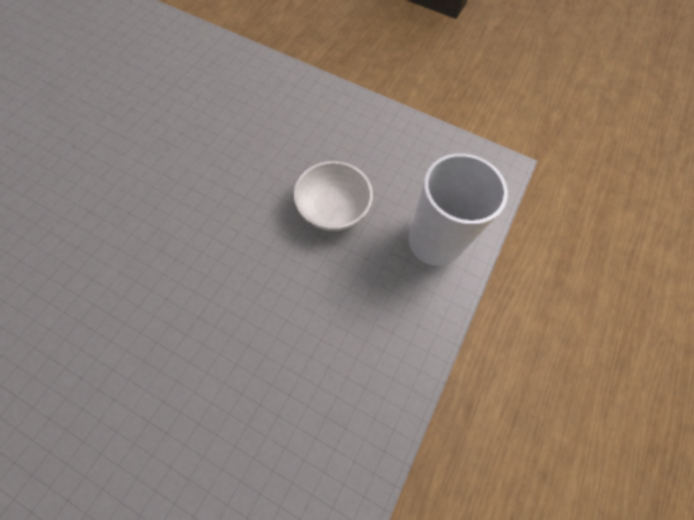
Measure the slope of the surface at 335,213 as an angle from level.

About 0°.

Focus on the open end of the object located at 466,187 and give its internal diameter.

About 6.6cm.

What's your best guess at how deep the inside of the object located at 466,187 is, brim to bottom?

About 10.2cm.

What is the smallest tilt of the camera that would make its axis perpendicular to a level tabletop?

About 23°.

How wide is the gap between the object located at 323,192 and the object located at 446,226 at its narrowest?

About 4.7cm.

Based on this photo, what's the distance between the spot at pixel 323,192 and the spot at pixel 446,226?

About 16.7cm.

